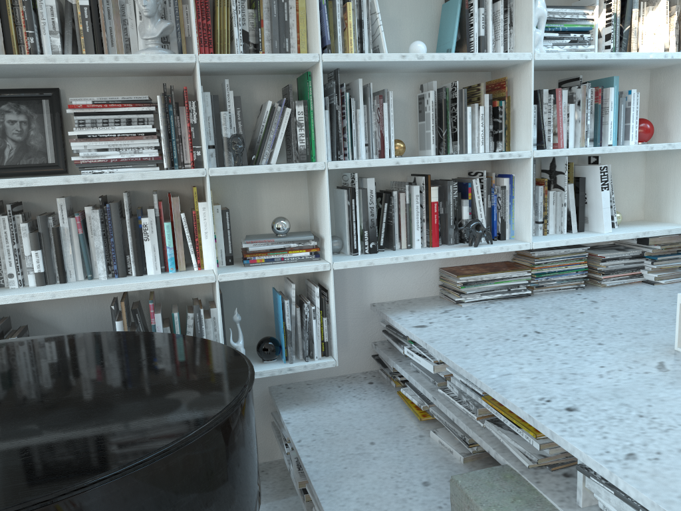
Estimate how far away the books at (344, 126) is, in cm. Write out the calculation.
Edges: (343, 84), (346, 160)
Real size ≈ 29.7 cm
Size in the image = sqrt((346 - 343)^2 + (160 - 84)^2) = 76 px
Focal length ≈ 590 px
Depth = focal length * real size / size in the image = 590 * 29.7 / 76 = 230.6 cm
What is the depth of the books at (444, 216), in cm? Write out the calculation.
Edges: (443, 179), (448, 245)
Real size ≈ 27.6 cm
Size in the image = sqrt((448 - 443)^2 + (245 - 179)^2) = 66 px
Depth = focal length * real size / size in the image = 590 * 27.6 / 66 = 246.7 cm
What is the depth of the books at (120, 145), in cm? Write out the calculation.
Edges: (71, 146), (159, 143)
Real size ≈ 31.4 cm
Size in the image = sqrt((159 - 71)^2 + (146 - 143)^2) = 88 px
Depth = focal length * real size / size in the image = 590 * 31.4 / 88 = 210.5 cm
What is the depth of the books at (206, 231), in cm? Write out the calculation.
Edges: (204, 202), (208, 270)
Real size ≈ 25.5 cm
Size in the image = sqrt((208 - 204)^2 + (270 - 202)^2) = 68 px
Depth = focal length * real size / size in the image = 590 * 25.5 / 68 = 221.2 cm
